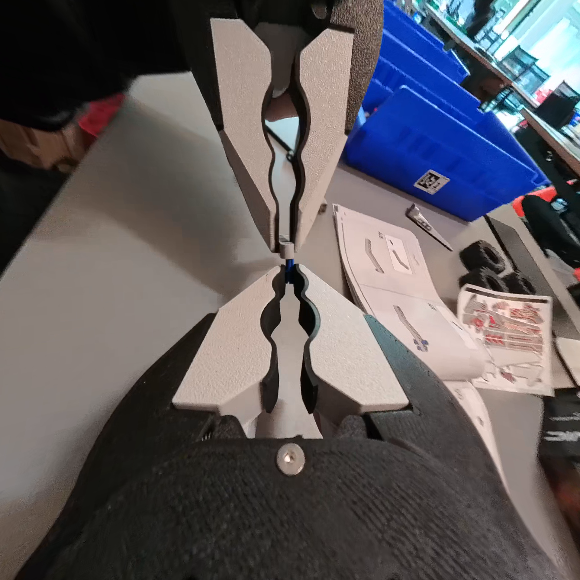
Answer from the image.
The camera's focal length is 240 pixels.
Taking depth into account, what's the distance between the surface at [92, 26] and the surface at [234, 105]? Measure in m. 0.144 metres
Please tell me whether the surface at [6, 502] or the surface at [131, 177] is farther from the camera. the surface at [131, 177]
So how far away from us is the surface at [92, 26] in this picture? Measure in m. 0.159 metres
